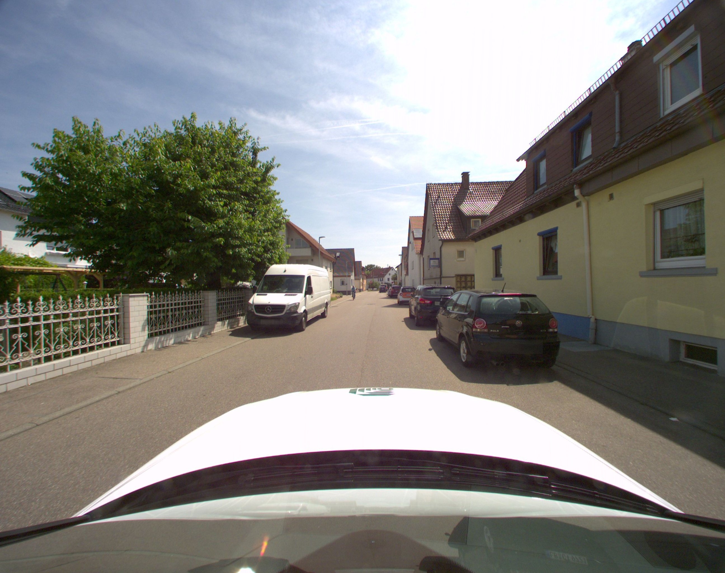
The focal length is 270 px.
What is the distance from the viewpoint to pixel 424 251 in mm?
29661

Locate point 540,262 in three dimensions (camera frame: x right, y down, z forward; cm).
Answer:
(545, -71, 855)

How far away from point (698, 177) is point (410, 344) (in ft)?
19.2

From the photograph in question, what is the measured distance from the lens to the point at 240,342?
8.10 meters

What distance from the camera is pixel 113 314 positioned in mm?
6581

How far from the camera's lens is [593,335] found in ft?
20.9

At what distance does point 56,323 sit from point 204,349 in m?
2.70

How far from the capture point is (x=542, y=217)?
8.34 m

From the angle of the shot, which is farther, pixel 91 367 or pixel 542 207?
pixel 542 207

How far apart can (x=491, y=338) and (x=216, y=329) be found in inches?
354

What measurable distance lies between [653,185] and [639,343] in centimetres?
295

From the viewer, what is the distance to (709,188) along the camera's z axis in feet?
13.6

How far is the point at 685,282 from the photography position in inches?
177

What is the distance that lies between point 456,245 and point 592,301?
51.0ft

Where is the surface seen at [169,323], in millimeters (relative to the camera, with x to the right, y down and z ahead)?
(-5578, 1056, 7644)

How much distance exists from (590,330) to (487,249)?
6759 millimetres

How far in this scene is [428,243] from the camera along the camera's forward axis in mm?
27471

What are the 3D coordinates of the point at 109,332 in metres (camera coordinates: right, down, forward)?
(-6.08, 1.11, 6.38)

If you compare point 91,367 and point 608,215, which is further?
point 608,215

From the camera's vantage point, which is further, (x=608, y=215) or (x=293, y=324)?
(x=293, y=324)

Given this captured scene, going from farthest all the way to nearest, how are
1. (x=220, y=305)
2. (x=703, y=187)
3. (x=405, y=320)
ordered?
(x=405, y=320)
(x=220, y=305)
(x=703, y=187)

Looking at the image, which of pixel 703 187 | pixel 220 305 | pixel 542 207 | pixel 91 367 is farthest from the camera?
pixel 220 305

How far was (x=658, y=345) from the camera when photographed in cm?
495
